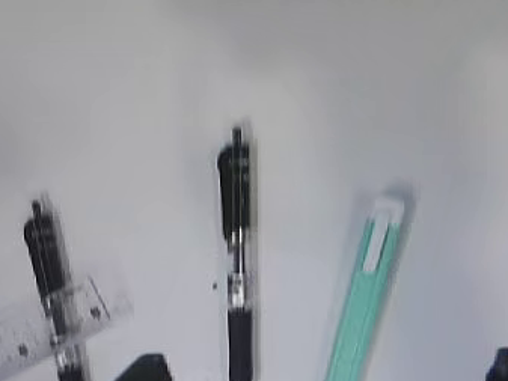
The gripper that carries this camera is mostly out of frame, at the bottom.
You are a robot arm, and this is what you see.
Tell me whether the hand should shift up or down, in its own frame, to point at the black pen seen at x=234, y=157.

Go down.

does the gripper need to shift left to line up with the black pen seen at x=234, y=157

yes

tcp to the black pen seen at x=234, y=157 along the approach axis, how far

Close to 0.24 m.

